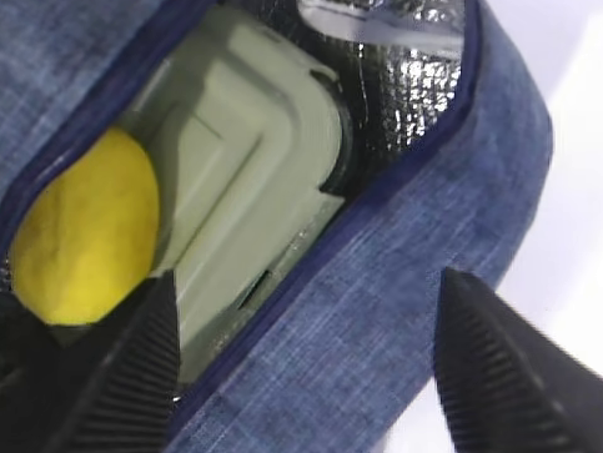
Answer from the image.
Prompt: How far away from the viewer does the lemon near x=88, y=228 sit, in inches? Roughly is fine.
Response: ~8 in.

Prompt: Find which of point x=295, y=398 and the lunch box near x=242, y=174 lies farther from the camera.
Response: The lunch box near x=242, y=174.

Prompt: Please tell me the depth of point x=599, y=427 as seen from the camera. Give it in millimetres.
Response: ~72 mm.

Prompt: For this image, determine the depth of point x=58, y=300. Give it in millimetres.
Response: ~199 mm.

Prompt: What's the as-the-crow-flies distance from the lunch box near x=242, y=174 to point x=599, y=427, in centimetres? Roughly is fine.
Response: ~15 cm.

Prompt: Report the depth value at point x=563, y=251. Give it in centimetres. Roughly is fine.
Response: ~23 cm.

